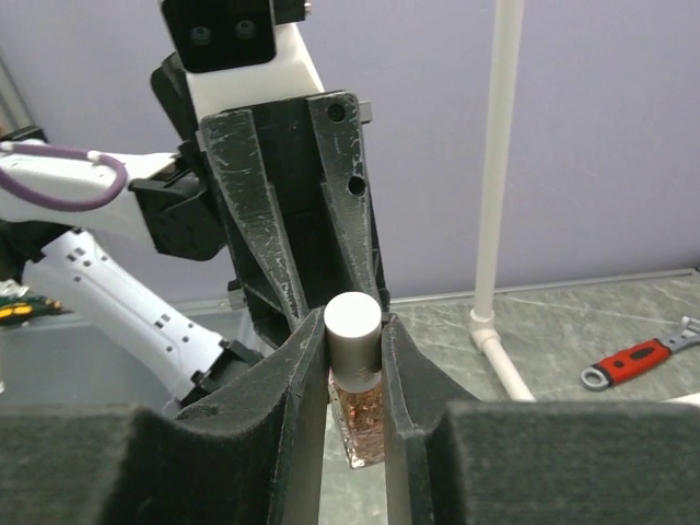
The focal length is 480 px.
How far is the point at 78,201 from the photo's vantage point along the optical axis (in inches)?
13.11

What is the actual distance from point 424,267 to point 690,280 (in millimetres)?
427

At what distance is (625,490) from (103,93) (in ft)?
2.364

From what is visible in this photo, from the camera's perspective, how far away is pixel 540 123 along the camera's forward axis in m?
0.651

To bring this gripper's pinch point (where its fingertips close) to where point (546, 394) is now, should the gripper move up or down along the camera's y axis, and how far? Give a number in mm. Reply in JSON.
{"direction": "down", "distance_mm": 150}

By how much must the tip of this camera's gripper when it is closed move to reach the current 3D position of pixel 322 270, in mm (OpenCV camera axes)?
(-14, -14, 75)

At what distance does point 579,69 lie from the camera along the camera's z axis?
61.0 centimetres

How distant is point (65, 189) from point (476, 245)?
58.3cm

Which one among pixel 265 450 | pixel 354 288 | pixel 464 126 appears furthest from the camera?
pixel 464 126

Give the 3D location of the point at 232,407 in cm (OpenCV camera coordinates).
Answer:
(-1.9, 2.3, 7.6)

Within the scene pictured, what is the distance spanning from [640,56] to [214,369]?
25.72 inches

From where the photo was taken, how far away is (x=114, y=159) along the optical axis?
0.350 meters

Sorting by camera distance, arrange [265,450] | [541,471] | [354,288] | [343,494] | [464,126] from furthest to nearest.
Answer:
1. [464,126]
2. [343,494]
3. [354,288]
4. [265,450]
5. [541,471]

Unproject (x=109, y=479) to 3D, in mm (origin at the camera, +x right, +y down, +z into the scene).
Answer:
(-17, 15, 34)

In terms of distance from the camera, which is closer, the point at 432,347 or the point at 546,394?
the point at 546,394

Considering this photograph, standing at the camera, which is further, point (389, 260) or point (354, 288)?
point (389, 260)

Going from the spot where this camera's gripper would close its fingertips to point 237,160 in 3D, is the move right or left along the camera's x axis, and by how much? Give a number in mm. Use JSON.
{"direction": "left", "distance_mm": 47}

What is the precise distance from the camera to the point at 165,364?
1.575 ft

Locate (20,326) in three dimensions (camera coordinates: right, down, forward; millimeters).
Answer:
(-558, 108, 825)

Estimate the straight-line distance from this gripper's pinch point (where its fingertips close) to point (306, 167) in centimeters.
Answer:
9.1

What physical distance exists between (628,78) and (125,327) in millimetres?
687

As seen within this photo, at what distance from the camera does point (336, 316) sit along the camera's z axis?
13.0 centimetres

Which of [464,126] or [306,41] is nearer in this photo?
[306,41]

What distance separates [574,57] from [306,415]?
661 millimetres

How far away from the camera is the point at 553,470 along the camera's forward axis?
0.030 m

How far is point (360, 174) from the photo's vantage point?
0.199 m

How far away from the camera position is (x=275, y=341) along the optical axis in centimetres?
21.0
